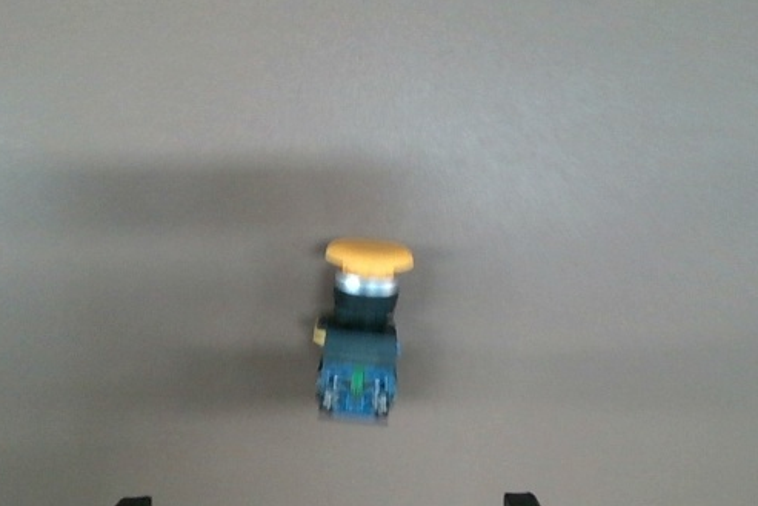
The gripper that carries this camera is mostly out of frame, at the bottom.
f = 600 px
| in-plane offset from the gripper's centerline to the button at (360, 328) (inches; count right and down as positive) | (+0.3, -1.1) |
| the button at (360, 328) ahead of fingertips along the approach axis (inches) | 4.5 |
